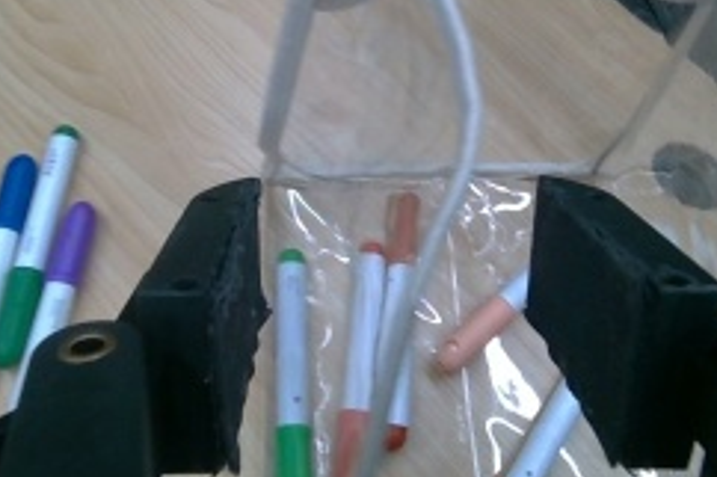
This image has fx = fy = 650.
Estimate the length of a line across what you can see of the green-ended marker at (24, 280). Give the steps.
Physical size ≈ 12.9 cm
Edge pixels: (3, 364), (64, 126)
Apparent size = √((64 - 3)² + (364 - 126)²) = 246 px
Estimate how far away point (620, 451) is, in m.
0.08
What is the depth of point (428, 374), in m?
0.32
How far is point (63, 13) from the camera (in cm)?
42.0
